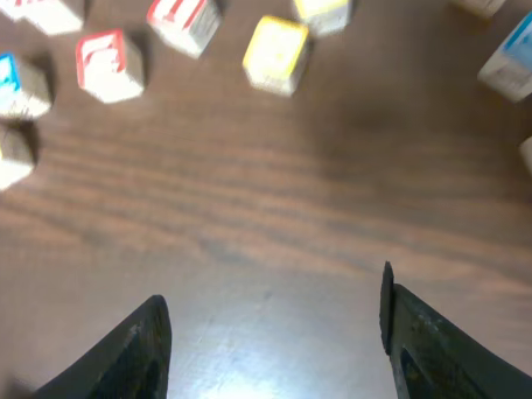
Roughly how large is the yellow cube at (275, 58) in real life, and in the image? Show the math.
Actual span ≈ 4.4 cm
Edges: (266, 90), (286, 21)
Span in pixels = √((286 − 266)² + (90 − 21)²) = 72 px
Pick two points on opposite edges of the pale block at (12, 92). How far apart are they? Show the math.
Actual span ≈ 4.1 cm
Edges: (12, 55), (12, 118)
Span in pixels = 118 − 55 = 63 px
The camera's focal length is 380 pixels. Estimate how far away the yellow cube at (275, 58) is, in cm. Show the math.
Depth = focal length × actual span ÷ span in pixels = 380 × 4.4 ÷ 72 = 23.2 cm
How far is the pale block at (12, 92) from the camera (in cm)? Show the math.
Depth = focal length × actual span ÷ span in pixels = 380 × 4.1 ÷ 63 = 24.7 cm
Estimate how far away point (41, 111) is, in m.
0.266
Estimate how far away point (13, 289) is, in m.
0.252
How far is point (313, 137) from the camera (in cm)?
24.0
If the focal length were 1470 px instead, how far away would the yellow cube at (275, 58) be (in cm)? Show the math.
Depth = focal length × actual span ÷ span in pixels = 1470 × 4.4 ÷ 72 = 89.8 cm
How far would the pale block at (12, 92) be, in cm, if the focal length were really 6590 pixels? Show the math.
Depth = focal length × actual span ÷ span in pixels = 6590 × 4.1 ÷ 63 = 428.9 cm
